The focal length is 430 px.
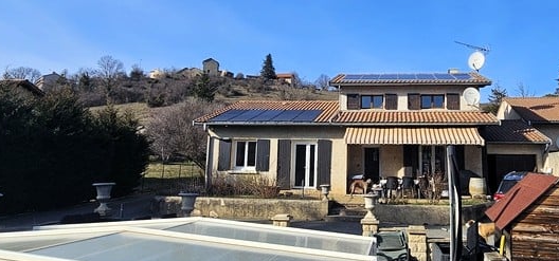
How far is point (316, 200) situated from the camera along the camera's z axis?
795 inches

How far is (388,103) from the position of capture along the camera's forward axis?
24.7m

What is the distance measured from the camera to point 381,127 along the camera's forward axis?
23042 mm

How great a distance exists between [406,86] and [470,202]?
7.87 metres

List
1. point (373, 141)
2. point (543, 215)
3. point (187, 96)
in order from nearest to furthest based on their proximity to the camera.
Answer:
point (543, 215) < point (373, 141) < point (187, 96)

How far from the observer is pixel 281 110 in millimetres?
27294

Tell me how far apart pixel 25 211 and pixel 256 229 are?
55.6 ft

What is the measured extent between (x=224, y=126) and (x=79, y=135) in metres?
7.22

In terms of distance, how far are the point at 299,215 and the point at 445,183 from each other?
746cm

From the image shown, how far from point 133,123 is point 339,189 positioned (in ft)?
46.5

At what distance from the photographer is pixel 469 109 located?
23.3m

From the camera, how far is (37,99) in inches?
899

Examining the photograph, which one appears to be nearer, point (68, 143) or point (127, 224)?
point (127, 224)

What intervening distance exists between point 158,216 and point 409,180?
12.6 meters

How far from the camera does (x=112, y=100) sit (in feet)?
224

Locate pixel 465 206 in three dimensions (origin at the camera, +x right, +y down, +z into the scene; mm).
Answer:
(8653, 3526, 18816)

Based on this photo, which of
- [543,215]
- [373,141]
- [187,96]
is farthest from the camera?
[187,96]

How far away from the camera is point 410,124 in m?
22.5

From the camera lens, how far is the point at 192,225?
29.6 ft

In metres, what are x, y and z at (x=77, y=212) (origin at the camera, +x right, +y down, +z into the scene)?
(-9.21, 3.79, 22.15)

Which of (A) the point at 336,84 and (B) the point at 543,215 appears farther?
(A) the point at 336,84

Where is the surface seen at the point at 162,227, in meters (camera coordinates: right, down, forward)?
(-2.07, 1.78, 8.51)
